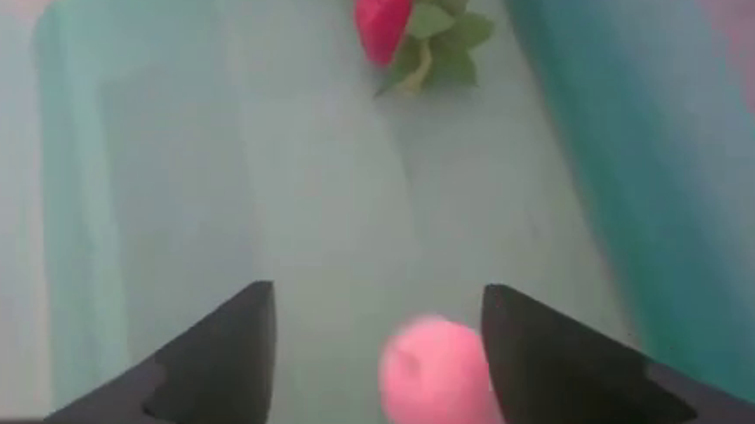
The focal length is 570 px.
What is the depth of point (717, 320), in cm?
13.5
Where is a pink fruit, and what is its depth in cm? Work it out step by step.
Position in the image: (385, 4)
Edges: (355, 13), (409, 13)
Apparent span = 409 - 355 = 54 px
Actual span ~ 1.7 cm
Depth = focal length * actual span / apparent span = 570 * 1.7 / 54 = 17.9 cm
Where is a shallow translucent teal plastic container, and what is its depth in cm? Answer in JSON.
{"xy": [122, 146], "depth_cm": 19.2}
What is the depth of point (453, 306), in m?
0.160
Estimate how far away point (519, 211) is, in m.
0.164
